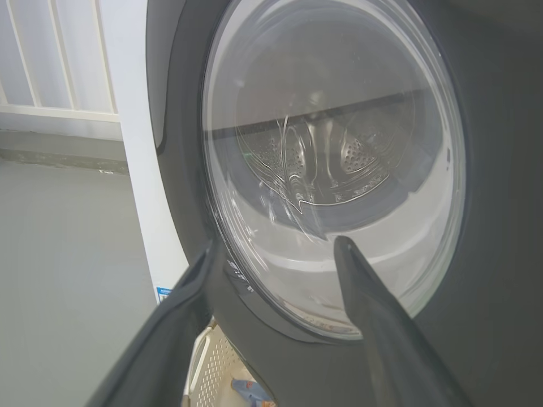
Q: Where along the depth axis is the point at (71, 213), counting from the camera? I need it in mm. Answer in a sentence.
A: The camera is separated from the point at (71, 213) by 981 millimeters.
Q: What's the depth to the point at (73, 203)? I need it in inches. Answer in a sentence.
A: The z-distance from the camera to the point at (73, 203) is 41.0 inches.
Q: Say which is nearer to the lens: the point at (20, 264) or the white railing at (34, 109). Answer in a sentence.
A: Of the point at (20, 264) and the white railing at (34, 109), the lower depth value goes to the point at (20, 264).
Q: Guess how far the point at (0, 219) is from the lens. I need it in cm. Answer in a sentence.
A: Along the camera's viewing axis, the point at (0, 219) is 92.5 centimeters out.
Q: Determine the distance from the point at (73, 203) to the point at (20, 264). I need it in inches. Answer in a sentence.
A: As the crow flies, the point at (73, 203) to the point at (20, 264) is 13.2 inches.
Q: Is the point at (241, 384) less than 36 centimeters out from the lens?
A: no
